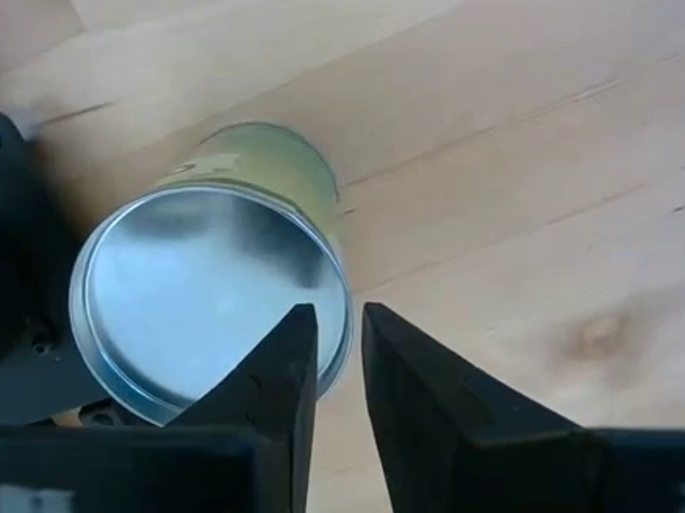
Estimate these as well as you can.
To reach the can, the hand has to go left.
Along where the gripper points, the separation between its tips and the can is 0.6 inches.
